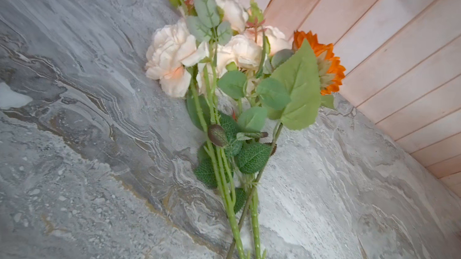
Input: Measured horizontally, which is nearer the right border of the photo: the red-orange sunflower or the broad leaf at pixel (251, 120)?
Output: The red-orange sunflower
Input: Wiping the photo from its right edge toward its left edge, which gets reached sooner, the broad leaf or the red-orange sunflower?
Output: The red-orange sunflower
